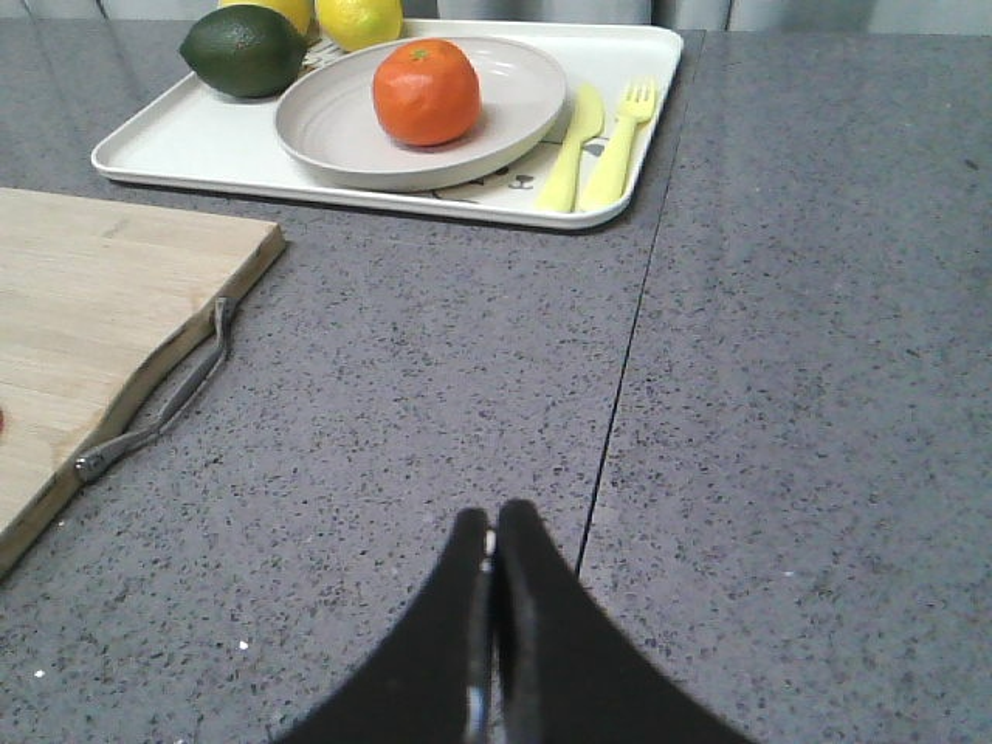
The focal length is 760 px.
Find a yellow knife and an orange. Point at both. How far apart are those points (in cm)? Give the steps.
Yellow knife: pixel (555, 197), depth ≈ 45.6 cm
Orange: pixel (425, 86), depth ≈ 47.8 cm
Gap in the image plane ≈ 10.9 cm
Depth gap = 47.8 - 45.6 = 2.2 cm
Straight-line distance = √(gap in the image plane² + depth gap²) = √(10.9² + 2.2²) = 11.1 cm
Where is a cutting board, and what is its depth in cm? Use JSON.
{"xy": [112, 285], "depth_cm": 41.7}
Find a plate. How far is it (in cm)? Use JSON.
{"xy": [329, 127], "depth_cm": 55.6}
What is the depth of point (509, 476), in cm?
32.0
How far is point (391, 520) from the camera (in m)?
0.310
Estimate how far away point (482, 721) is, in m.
0.063
